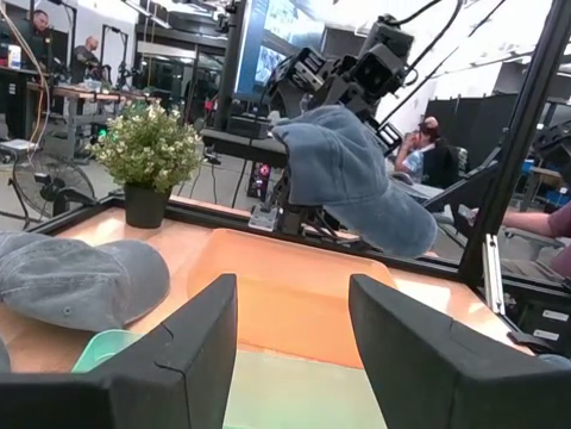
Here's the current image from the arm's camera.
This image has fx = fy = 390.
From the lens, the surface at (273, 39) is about 132 cm away.
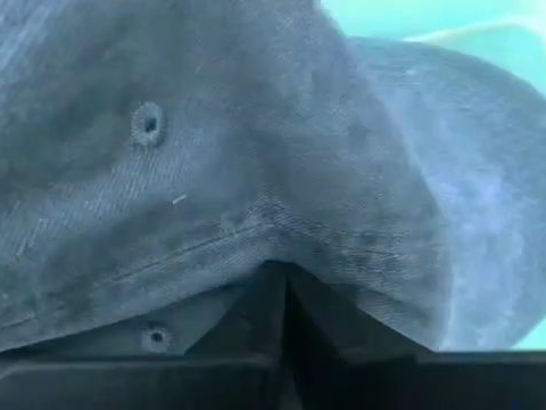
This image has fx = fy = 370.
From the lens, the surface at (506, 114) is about 12 cm away.
